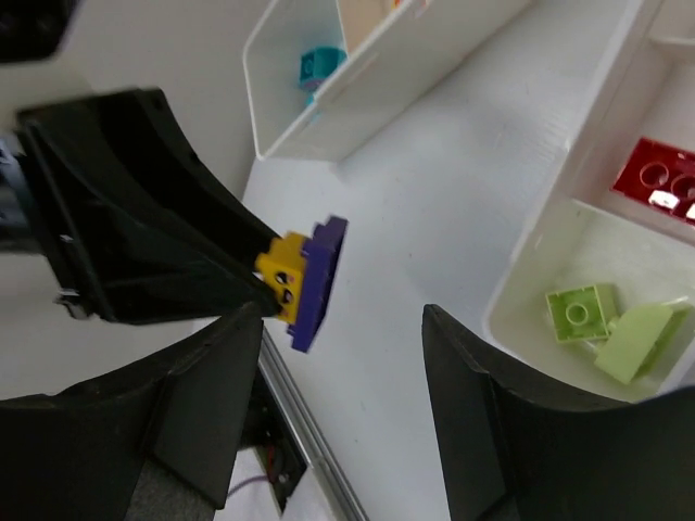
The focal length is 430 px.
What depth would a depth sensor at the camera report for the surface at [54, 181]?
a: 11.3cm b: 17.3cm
b

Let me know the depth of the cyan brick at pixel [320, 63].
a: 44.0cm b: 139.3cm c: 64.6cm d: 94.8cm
a

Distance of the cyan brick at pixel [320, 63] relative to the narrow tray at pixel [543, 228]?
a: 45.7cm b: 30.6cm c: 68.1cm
b

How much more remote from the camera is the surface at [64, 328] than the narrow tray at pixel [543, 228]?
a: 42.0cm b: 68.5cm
a

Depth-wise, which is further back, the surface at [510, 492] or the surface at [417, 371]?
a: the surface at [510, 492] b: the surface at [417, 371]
b

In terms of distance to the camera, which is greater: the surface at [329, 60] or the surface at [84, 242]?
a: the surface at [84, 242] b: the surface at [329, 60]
b

